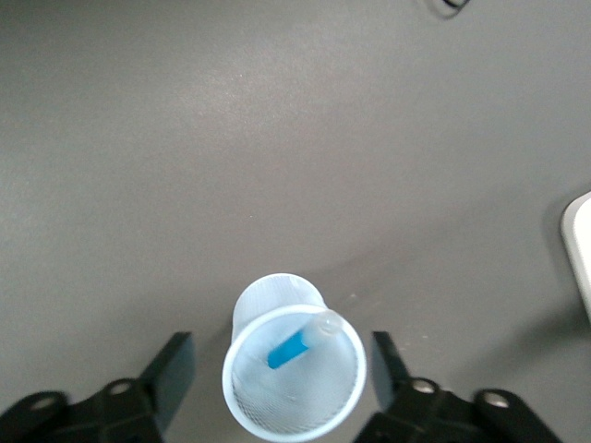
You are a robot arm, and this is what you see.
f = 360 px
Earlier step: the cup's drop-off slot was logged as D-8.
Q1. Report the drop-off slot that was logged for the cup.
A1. D-8

Q2. Is the distance from the camera to the point near (301, 339) greater than the distance to pixel (349, 140)? True or false?
A2. false

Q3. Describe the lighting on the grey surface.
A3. Dim and soft, with faint shadows.

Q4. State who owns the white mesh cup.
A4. Can't tell from the photo.

Q5. Quick check: how far is pixel (72, 213) from the point near (301, 339)? Reply in plain English.
A5. Roughly 0.201 m in a straight line.

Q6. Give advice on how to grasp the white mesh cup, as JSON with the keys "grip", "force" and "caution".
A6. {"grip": "close the two jaws evenly on opposite sides of the cup", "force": "gentle", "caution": "keep it upright so the item inside doesn't fall out"}

Q7. What's the distance from my viewpoint to pixel (295, 216)? Reply in plain English.
A7. It's roughly 0.309 m from the lens.

Q8. Camera-to-pixel (72, 213) range? Reply in plain English.
A8. It's about 0.275 m away.

